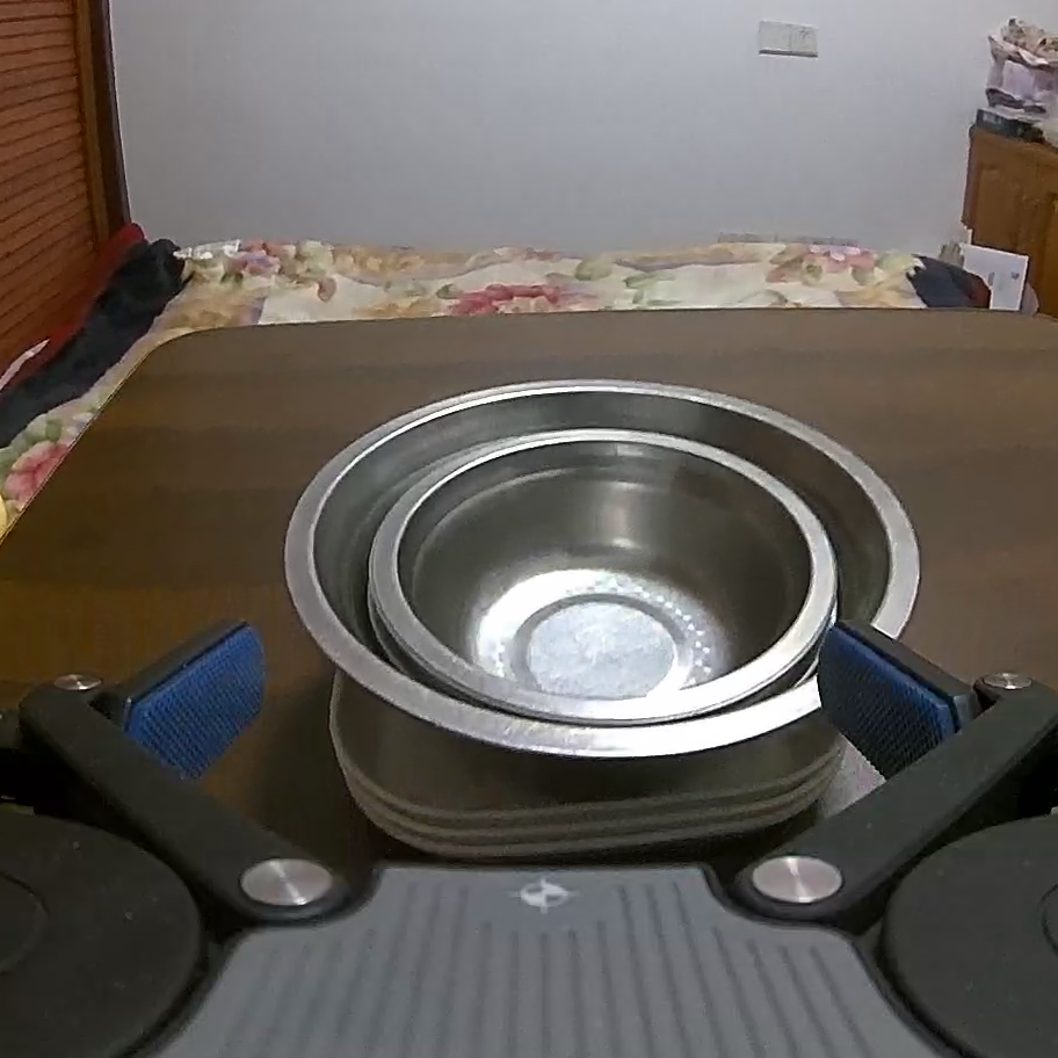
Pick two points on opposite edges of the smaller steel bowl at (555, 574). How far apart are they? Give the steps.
True span ~ 12.9 cm
Edges: (369, 569), (836, 584)
Span in pixels = sqrt((836 - 369)**2 + (584 - 569)**2) = 467 px
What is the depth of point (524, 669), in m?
0.257
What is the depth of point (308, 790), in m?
0.239
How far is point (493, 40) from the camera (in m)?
2.073
